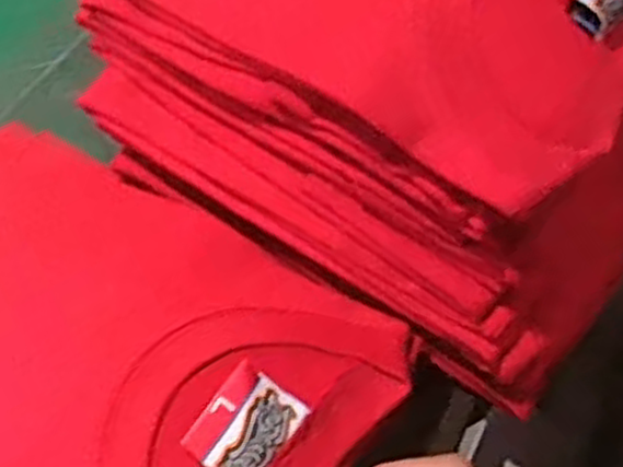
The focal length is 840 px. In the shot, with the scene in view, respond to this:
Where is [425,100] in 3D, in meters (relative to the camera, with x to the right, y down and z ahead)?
(0.048, -0.057, 0.364)

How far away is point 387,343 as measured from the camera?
41.9cm

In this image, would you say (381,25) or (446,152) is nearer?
(446,152)

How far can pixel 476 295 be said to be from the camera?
40.2 centimetres

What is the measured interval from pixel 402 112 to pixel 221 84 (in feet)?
0.370

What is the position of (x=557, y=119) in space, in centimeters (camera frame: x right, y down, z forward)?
(10.0, -4.6, 34.9)

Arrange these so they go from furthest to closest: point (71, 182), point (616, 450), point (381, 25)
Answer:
point (616, 450) > point (71, 182) > point (381, 25)

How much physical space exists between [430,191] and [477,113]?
4.4 cm

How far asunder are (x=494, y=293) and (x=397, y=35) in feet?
0.417

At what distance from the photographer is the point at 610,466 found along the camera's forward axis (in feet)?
5.000

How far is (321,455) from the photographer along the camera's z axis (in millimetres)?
377

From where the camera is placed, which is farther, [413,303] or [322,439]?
[413,303]

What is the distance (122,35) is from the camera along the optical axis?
46.0 cm

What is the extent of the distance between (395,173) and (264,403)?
120mm

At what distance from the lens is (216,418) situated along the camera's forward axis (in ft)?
1.198

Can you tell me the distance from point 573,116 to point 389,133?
7.5 cm

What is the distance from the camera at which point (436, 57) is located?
371 mm

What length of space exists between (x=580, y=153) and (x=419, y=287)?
0.363 feet

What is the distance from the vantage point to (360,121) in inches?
14.91

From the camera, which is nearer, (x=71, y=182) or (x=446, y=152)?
(x=446, y=152)

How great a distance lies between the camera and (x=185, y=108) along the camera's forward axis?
0.460m

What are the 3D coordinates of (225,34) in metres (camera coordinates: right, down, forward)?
(-0.043, -0.099, 0.415)

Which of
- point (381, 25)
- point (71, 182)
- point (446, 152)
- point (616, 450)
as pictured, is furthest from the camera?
point (616, 450)
